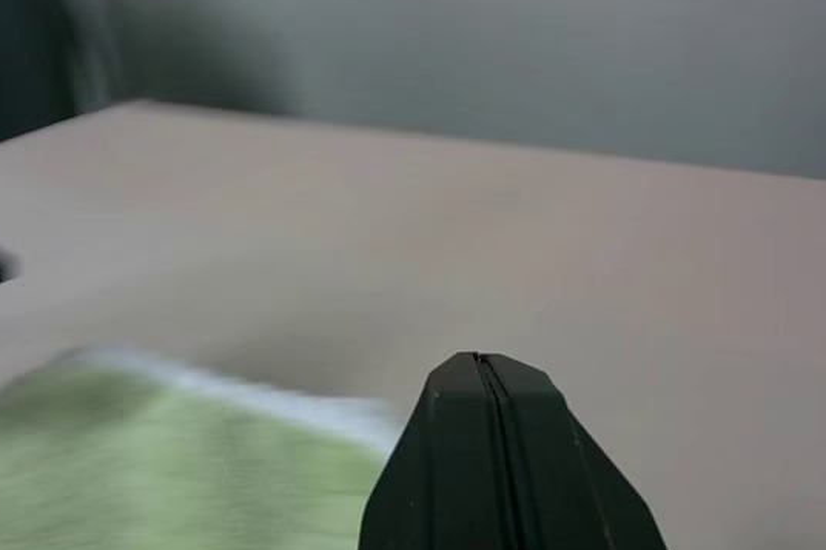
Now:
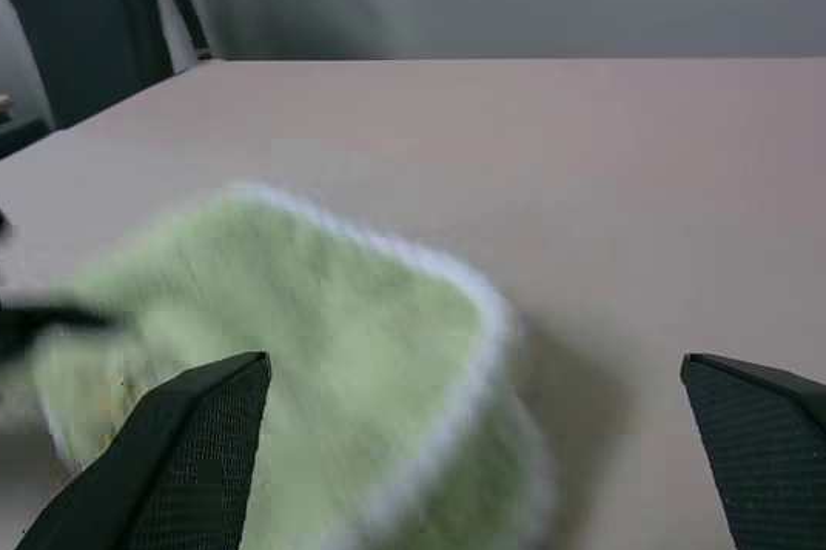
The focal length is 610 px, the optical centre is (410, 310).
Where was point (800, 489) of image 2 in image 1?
on the gripper
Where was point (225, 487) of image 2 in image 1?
on the gripper
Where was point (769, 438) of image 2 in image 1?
on the gripper
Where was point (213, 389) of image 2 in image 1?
on the gripper
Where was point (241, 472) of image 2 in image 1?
on the gripper
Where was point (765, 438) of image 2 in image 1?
on the gripper
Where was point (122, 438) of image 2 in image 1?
on the gripper
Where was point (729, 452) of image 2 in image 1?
on the gripper
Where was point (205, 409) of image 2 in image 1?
on the gripper
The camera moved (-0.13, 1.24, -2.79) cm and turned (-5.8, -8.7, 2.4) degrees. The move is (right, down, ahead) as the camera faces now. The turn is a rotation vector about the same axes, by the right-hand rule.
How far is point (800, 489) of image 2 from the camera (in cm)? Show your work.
In image 1: it moves with the camera, so can't triangulate
Estimated depth ≈ 7.2 cm
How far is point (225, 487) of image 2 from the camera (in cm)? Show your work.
In image 1: it moves with the camera, so can't triangulate
Estimated depth ≈ 8.1 cm
